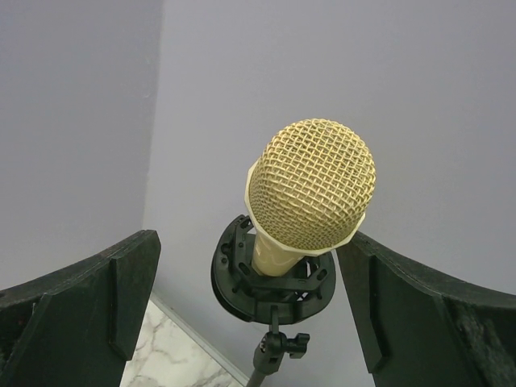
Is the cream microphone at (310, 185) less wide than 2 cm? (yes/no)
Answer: no
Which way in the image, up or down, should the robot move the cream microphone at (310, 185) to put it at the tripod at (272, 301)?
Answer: down
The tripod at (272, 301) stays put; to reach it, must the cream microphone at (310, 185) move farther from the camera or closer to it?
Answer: farther
